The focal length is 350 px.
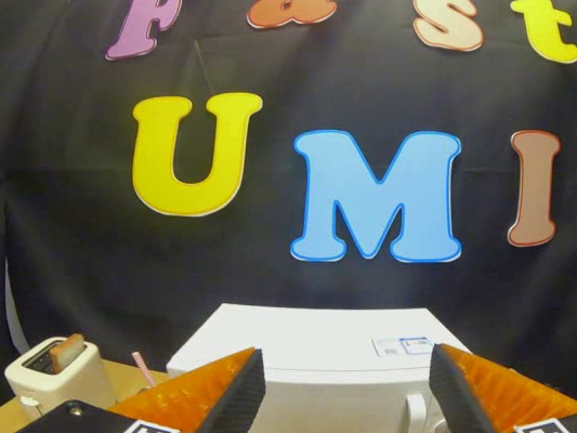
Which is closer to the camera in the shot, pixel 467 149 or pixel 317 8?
pixel 467 149

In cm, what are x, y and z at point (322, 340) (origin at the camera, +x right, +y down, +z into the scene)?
(4.4, 21.1, 49.7)

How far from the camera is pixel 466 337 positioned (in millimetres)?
671

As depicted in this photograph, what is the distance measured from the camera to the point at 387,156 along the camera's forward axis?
0.681 meters

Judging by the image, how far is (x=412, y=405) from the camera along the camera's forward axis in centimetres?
34.9

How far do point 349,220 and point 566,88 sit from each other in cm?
68.6

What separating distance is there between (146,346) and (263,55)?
834mm

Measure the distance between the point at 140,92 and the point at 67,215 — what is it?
0.384m

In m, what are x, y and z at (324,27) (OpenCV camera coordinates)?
(0.064, -0.511, 0.726)

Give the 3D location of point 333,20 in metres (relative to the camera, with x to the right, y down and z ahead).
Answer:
(0.087, -0.539, 0.724)

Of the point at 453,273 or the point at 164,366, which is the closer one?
the point at 453,273

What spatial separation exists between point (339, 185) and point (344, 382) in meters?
0.435

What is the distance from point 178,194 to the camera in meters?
0.734

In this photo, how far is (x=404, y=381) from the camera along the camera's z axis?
14.19 inches

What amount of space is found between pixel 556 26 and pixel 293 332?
1.108 m

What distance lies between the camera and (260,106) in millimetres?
727

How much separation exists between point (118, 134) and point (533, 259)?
101.1 centimetres

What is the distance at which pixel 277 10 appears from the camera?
752 mm

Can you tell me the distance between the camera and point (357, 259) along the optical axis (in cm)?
68.4

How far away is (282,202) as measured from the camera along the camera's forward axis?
70.8 centimetres

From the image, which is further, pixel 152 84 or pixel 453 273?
pixel 152 84
